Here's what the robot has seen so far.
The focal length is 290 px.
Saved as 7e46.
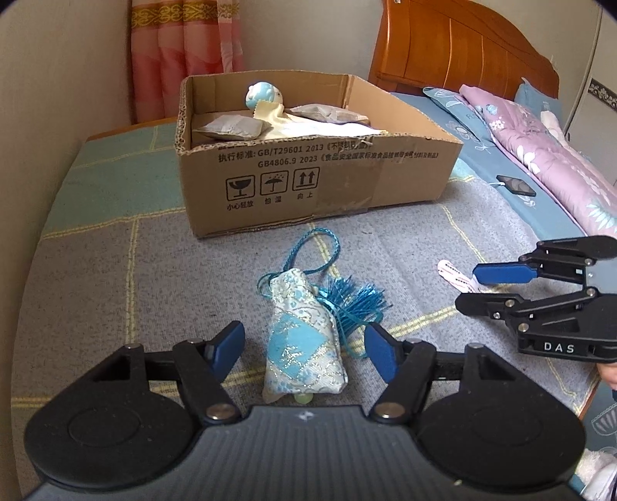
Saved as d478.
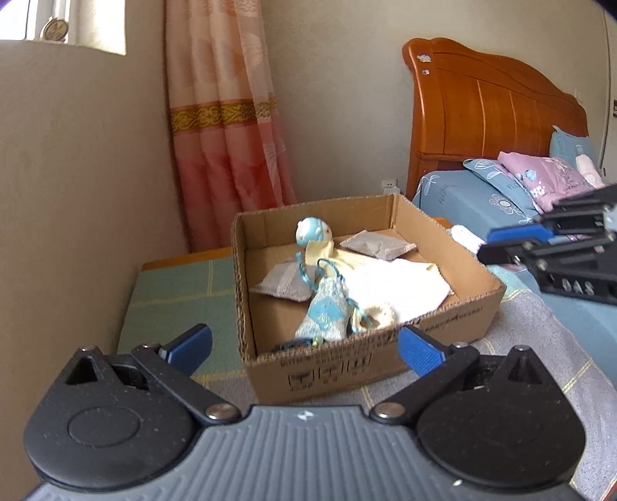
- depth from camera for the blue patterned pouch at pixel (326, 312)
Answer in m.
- 0.266 metres
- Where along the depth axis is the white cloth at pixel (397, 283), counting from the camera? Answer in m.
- 0.316 metres
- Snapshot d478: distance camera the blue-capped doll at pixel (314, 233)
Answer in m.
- 0.370 metres
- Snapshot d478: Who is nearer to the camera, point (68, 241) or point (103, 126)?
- point (68, 241)
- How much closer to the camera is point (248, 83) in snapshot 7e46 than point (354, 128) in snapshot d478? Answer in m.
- 0.779 metres
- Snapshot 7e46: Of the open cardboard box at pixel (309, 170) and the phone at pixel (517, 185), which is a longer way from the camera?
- the phone
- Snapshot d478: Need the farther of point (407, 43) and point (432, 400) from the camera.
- point (407, 43)
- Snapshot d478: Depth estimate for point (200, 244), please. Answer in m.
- 0.789 metres
